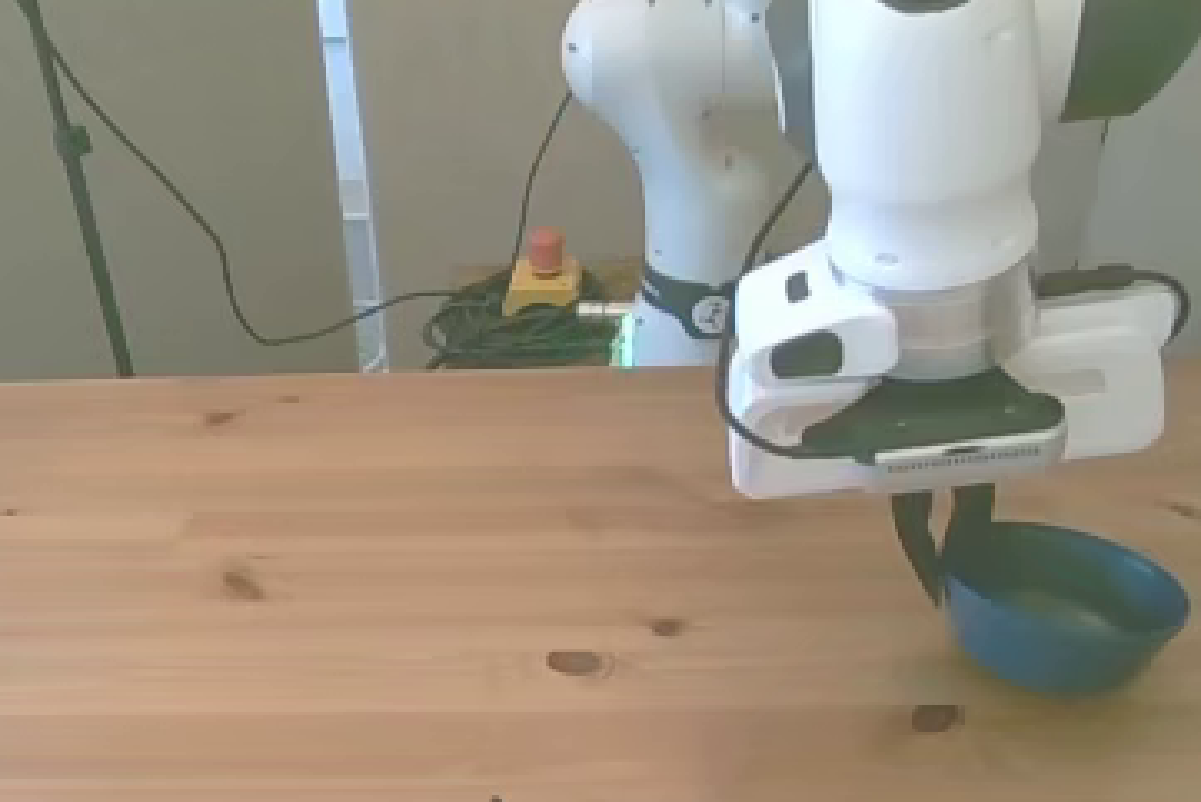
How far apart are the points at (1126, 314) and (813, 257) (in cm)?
13.5
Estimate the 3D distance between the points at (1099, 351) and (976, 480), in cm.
8.9
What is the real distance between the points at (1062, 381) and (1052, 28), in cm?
15.1
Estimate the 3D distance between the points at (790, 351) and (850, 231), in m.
0.06
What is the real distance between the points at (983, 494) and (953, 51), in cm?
24.3
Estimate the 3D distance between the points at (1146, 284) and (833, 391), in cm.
14.0
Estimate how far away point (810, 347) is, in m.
0.56
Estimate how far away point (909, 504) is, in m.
0.64
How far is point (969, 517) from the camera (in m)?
0.64
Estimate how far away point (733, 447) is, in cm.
61.3
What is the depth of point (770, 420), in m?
0.60
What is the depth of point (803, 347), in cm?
56.0
